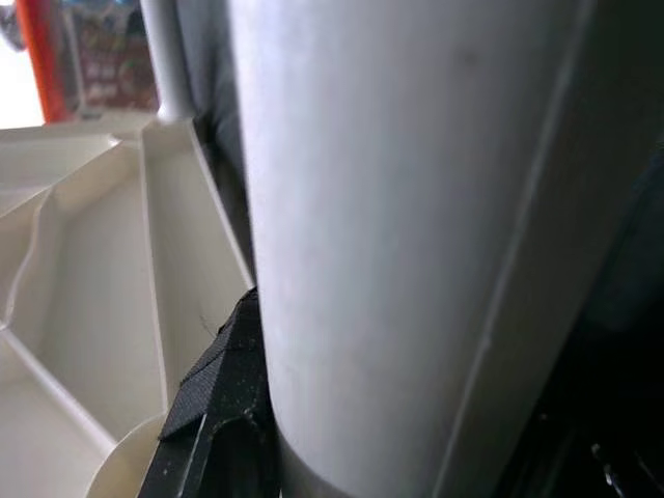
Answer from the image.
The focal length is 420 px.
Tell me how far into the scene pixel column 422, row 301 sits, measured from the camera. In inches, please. 2
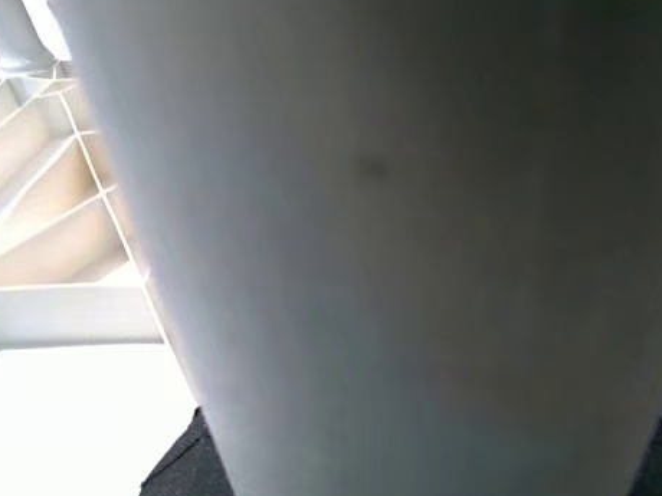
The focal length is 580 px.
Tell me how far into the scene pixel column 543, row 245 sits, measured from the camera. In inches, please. 2
